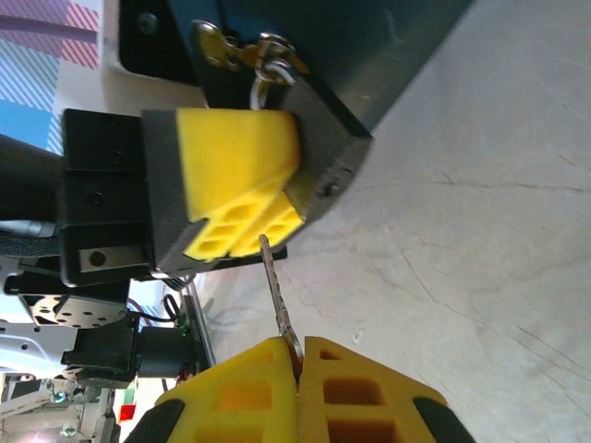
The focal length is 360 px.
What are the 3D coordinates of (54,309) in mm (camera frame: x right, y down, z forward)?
(-163, 60, 249)

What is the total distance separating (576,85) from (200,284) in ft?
1.53

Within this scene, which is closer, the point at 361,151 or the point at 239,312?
the point at 361,151

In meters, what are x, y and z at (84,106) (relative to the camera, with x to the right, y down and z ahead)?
(-0.352, -0.198, 0.613)

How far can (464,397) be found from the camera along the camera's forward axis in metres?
0.13

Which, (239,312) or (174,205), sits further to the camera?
(239,312)

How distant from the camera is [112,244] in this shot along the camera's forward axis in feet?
0.48

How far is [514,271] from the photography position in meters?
0.12

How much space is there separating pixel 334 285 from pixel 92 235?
0.13 m

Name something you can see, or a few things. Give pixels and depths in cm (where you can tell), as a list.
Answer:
- key (276, 295)
- dark padlock (327, 138): 9.1 cm

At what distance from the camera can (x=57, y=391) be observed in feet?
3.67

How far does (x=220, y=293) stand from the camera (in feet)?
1.38

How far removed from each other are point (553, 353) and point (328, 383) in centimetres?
8.3

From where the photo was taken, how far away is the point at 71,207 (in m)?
0.13

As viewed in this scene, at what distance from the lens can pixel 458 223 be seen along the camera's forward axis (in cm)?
14.9

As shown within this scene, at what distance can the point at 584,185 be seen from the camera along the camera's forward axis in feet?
0.36

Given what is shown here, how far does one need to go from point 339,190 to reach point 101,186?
0.311 feet

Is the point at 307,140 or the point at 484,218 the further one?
the point at 484,218
